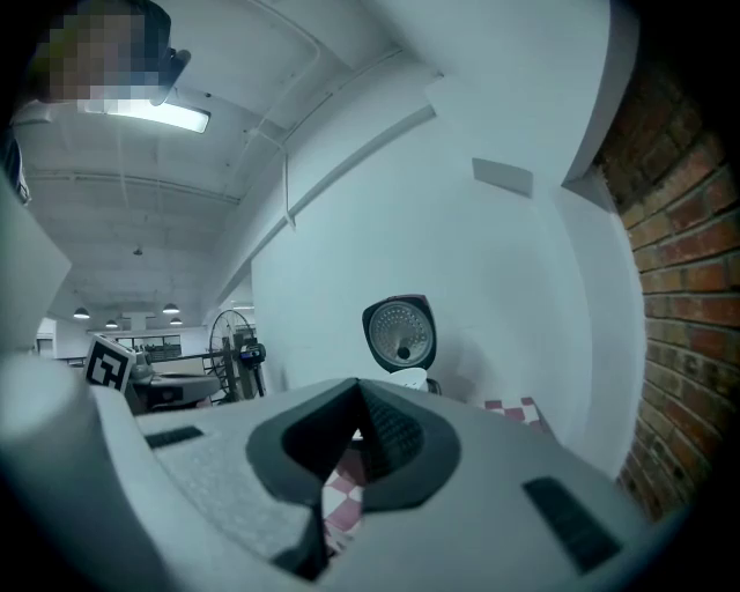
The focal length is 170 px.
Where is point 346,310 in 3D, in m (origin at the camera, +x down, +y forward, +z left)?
(0.089, 0.976, 0.093)

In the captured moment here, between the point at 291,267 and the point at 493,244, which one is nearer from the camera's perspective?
the point at 493,244

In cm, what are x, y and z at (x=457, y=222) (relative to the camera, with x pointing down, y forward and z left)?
(-29.5, 63.2, -38.6)

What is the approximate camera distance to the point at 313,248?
45.81 inches

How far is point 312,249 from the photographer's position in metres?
1.17

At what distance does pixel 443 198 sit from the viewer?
0.66 metres

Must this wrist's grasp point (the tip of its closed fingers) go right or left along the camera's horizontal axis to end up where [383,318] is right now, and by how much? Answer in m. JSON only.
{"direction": "right", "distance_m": 0.080}

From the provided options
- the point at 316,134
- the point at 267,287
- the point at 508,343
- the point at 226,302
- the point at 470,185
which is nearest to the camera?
the point at 508,343

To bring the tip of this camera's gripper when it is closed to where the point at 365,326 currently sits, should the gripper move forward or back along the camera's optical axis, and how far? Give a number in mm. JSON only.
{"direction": "forward", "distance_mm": 539}

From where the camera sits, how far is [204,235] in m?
2.82

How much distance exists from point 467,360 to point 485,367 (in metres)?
0.07

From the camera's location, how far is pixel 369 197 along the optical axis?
893 mm

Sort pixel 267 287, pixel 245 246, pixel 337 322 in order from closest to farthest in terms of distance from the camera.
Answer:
pixel 337 322 → pixel 267 287 → pixel 245 246

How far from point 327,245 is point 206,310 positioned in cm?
525.8

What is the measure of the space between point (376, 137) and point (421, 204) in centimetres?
52.4

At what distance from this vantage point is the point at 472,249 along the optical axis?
601mm

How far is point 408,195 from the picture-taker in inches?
29.78

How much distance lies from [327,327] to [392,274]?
534 millimetres

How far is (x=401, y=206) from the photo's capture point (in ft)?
2.56

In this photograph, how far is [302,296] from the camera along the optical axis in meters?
1.23

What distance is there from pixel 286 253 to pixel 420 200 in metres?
1.13

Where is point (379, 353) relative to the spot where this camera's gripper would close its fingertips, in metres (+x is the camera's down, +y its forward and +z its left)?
(0.166, 0.524, -0.070)

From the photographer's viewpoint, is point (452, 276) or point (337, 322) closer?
point (452, 276)

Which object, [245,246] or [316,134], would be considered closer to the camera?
[316,134]

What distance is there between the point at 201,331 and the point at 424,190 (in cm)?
696.5

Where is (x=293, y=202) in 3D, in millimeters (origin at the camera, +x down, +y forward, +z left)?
(-736, 1249, 557)

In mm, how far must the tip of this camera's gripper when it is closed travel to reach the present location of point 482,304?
656
